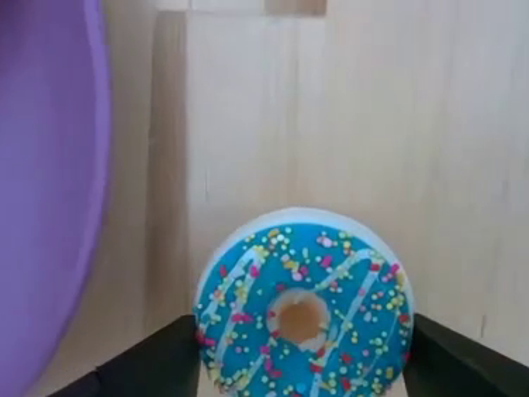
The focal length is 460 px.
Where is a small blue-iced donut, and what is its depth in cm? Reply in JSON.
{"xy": [304, 307], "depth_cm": 9.3}
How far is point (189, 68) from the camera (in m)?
0.11
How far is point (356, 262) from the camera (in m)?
0.09
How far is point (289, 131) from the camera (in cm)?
11.1
